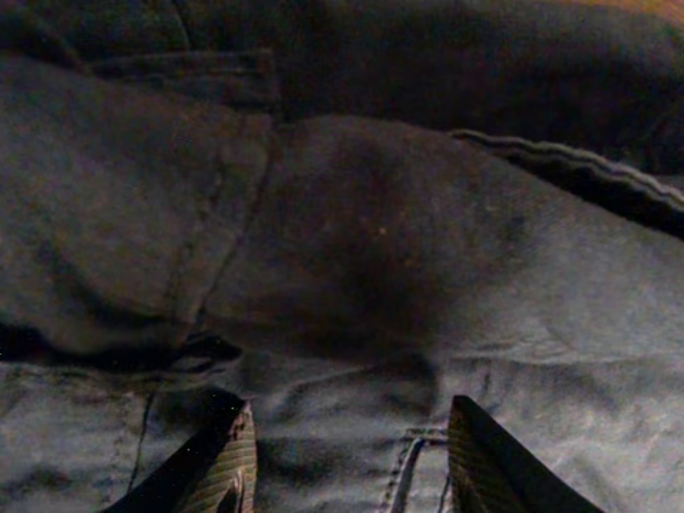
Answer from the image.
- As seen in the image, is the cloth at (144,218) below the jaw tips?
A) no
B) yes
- A
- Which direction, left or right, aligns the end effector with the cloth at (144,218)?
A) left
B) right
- A
